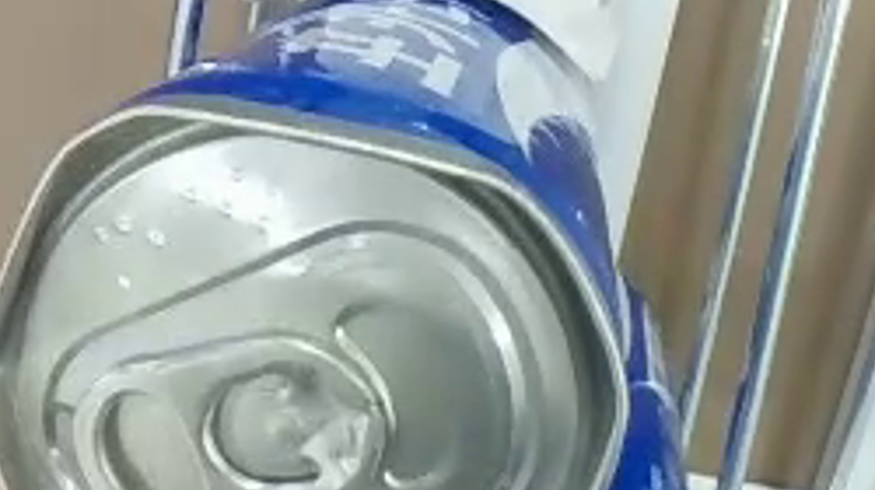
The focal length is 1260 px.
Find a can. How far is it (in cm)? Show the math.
Location: (306, 393)
Endpoints: (13, 255), (619, 383)
Span in the image = √((619 − 13)² + (383 − 255)²) = 619 px
Actual span ≈ 4.7 cm
Depth = focal length × actual span / span in the image = 1260 × 4.7 / 619 = 9.6 cm
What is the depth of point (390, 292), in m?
0.091
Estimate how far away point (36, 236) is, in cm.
8.8
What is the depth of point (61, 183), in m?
0.087
